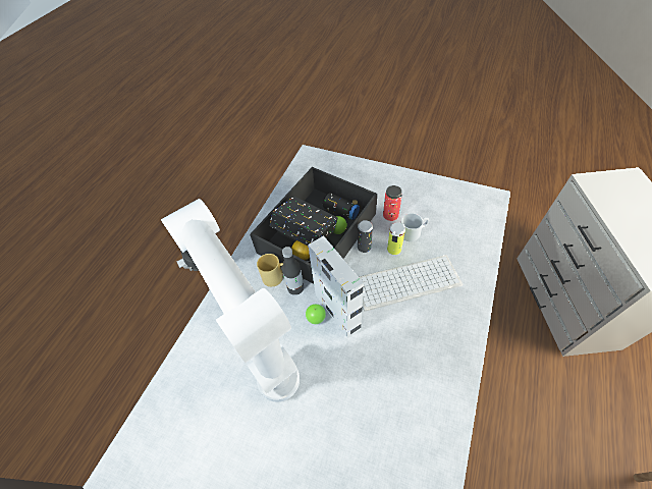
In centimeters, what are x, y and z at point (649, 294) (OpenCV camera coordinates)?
(109.5, 17.1, 127.4)

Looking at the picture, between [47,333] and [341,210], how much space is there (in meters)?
1.704

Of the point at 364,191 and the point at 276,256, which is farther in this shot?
the point at 364,191

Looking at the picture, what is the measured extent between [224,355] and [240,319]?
60.9 cm

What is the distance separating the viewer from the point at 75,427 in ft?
5.547

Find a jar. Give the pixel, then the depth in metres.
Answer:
(392,203), 1.406 metres

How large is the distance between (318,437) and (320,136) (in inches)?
86.42

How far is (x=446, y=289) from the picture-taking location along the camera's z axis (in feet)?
4.279

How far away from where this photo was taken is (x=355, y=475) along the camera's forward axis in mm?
1001

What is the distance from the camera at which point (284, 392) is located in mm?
1100

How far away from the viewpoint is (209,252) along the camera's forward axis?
82.2 centimetres

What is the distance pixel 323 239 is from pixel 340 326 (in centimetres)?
32.0

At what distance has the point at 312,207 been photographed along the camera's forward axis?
4.611 feet

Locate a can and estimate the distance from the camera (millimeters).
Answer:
(365, 235), 1325 millimeters

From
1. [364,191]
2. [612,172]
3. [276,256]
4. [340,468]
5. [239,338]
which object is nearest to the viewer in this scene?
[239,338]

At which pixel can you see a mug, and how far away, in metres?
(413, 223), 1.460 metres

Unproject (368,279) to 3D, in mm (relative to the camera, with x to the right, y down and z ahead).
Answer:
(149, 124, 1327)

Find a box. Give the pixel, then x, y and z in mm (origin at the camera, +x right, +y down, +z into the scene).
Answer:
(336,286), at (29, 116, 1030)

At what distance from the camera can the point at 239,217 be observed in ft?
7.764

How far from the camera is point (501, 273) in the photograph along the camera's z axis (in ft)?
6.690

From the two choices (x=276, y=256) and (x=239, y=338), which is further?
(x=276, y=256)
